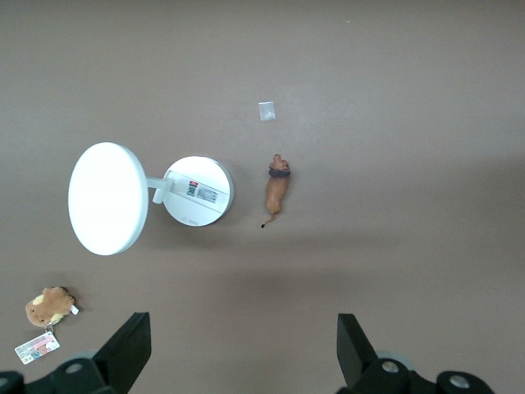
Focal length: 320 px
In the gripper frame, the vertical correction needed to align with the white round-based stand seen at (110, 184) is 6 cm up.
The approach-axis offset between the TCP and the white round-based stand seen at (110, 184) is 16 cm.
Relative to the end effector, the white round-based stand seen at (110, 184) falls on the left.
